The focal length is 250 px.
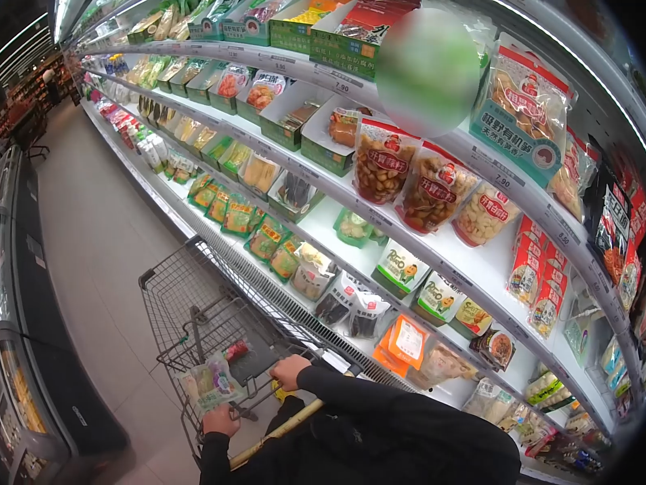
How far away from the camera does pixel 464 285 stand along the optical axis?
19.87 inches

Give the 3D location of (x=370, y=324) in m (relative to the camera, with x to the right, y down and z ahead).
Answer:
(0.201, 0.338, 0.986)

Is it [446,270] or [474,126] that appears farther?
[446,270]

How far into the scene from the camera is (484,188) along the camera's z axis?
45.2 cm

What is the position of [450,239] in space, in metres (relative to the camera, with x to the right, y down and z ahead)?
(0.311, -0.006, 0.545)

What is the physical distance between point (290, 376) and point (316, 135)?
2.062ft

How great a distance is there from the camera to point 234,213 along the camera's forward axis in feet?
3.953

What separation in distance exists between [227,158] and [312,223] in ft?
1.570

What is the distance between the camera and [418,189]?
476 millimetres

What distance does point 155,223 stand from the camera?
1750 mm

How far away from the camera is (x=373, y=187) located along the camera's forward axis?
527 millimetres

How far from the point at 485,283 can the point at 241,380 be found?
76.9cm

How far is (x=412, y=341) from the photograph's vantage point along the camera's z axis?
2.936 feet

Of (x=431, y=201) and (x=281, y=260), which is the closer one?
(x=431, y=201)

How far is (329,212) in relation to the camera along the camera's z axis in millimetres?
906

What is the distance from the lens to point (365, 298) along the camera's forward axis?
37.65 inches

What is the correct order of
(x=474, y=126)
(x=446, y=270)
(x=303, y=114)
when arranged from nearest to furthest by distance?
(x=474, y=126), (x=446, y=270), (x=303, y=114)

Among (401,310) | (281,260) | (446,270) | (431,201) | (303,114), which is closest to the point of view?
(431,201)

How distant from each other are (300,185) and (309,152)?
255 mm

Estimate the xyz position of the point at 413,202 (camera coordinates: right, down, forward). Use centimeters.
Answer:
(19.5, -8.4, 50.0)

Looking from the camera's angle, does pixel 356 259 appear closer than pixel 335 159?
No

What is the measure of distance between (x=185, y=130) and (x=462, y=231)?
1.279 m

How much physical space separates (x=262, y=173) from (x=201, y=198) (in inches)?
24.03
